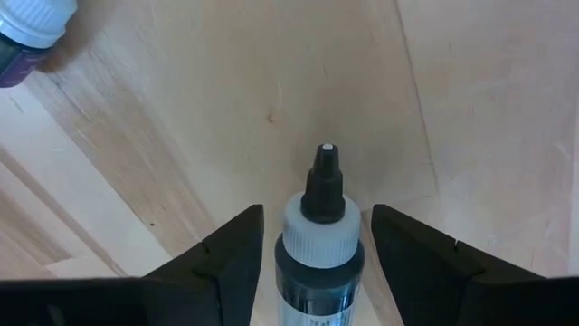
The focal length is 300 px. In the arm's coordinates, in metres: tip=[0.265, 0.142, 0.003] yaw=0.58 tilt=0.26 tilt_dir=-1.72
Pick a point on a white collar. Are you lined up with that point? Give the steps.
White collar: pixel (318, 237)
Spot straight below the gripper: (319, 214)
Error right in the image ≈ 0.001 m
Error up in the image ≈ 0.009 m (measured parallel to the ground, though from here the point appears below the landing spot)
Image right, in the arm's axes = (cos(yaw), sin(yaw)) = (cos(0.58), sin(0.58)) = (0.836, 0.548)
Image up, in the arm's axes = (-sin(yaw), cos(yaw)) = (-0.548, 0.836)
Move = error right × image right + error up × image up = 0.001 × (0.836, 0.548) + 0.009 × (-0.548, 0.836) = (-0.004, 0.008) m
Goal = tip + move = (0.265, 0.142) + (-0.004, 0.008) = (0.261, 0.150) m
Length of the move = √((-0.004)² + 0.008²) = 0.009 m
Lined up (within 0.02 m)? 0.009 < 0.02, so yes
